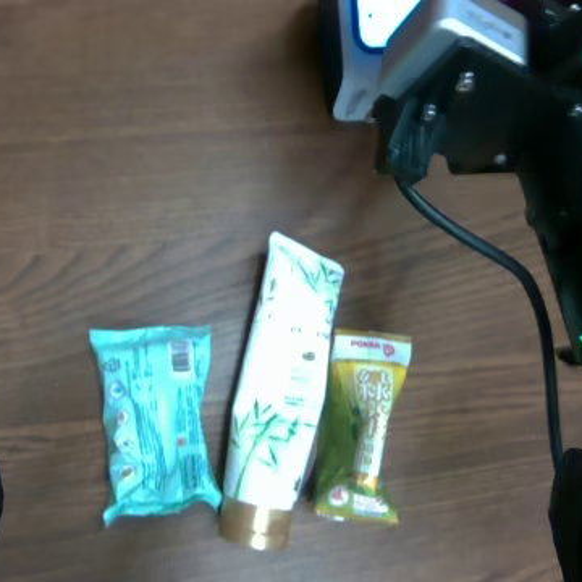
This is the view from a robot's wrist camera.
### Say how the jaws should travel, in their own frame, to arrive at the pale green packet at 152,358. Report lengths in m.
0.080 meters to the left / 0.130 meters down / 0.238 meters forward

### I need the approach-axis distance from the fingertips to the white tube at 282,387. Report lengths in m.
0.229 meters

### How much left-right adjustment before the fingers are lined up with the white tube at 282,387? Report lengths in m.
0.010 meters to the right

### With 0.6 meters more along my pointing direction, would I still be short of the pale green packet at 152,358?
no

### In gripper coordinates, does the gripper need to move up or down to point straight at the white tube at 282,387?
down

